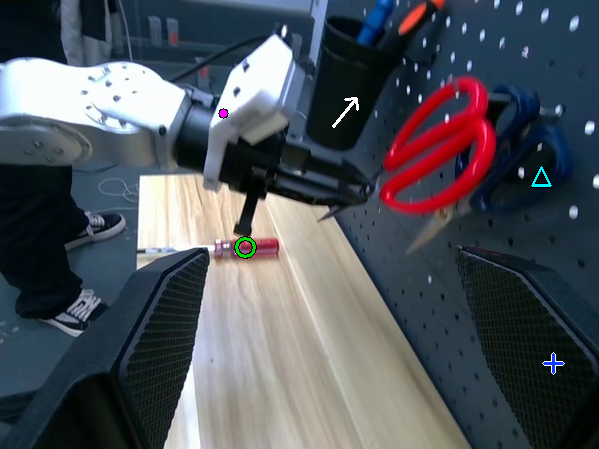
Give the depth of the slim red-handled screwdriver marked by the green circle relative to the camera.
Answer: 0.475 meters
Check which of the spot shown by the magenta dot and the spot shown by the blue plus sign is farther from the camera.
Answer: the spot shown by the magenta dot
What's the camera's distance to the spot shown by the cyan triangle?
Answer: 0.228 meters
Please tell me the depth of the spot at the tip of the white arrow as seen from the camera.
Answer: 0.335 meters
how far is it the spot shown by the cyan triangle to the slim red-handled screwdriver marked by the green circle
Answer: 0.334 meters
